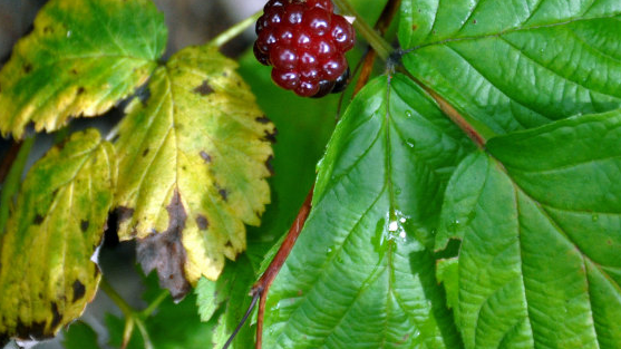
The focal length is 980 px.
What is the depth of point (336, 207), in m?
0.139
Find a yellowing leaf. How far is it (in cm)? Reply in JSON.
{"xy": [193, 167], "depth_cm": 14.5}
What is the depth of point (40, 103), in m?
0.152
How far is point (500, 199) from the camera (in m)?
0.133
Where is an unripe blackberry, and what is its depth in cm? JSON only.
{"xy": [304, 44], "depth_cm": 13.8}
